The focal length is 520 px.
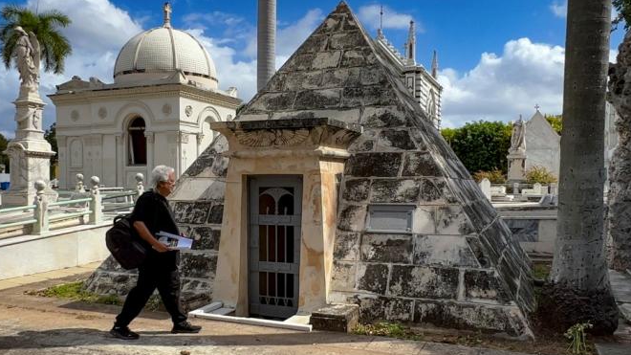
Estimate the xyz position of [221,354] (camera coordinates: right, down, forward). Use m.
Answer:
(-0.84, 1.58, 4.61)

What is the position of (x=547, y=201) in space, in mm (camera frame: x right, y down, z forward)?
(7068, 730, 16119)

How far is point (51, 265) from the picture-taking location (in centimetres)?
987

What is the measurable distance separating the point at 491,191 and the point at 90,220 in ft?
65.4

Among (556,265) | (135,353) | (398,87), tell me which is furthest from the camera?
(398,87)

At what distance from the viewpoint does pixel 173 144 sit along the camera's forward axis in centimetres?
2701

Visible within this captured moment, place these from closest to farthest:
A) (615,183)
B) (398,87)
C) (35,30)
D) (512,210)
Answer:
(398,87) → (615,183) → (512,210) → (35,30)

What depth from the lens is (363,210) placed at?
6204 millimetres

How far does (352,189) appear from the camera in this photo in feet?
20.9

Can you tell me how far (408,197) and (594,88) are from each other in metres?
2.17

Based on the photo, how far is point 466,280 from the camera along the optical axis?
5411 mm

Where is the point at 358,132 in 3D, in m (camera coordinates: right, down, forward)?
(0.52, -0.55, 6.41)

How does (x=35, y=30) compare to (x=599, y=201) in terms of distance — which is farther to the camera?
(x=35, y=30)

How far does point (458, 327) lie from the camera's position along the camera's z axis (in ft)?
17.2

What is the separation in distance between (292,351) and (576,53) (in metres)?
4.07

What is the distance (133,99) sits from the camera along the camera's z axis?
2772cm

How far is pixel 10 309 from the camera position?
6.45m

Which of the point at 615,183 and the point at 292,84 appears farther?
the point at 615,183

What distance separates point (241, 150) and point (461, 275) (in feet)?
9.19

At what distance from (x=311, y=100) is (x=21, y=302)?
188 inches

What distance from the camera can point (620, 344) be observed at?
16.7ft

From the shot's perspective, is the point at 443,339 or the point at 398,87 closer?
the point at 443,339

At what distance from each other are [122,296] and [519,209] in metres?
9.56
